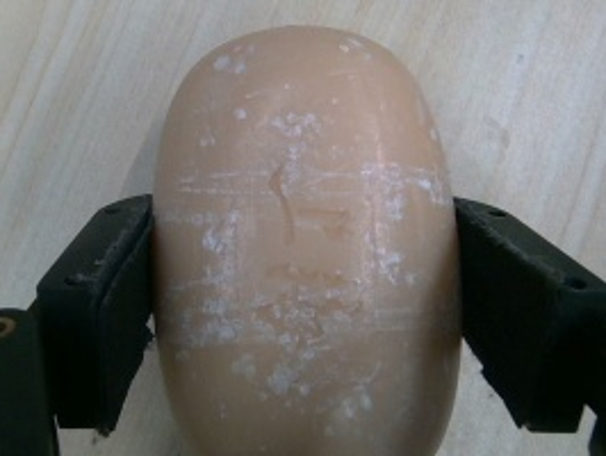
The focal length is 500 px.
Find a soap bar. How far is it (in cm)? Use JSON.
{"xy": [306, 272], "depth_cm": 7.5}
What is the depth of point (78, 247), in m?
0.077
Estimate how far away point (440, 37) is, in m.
0.126
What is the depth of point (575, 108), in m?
0.123
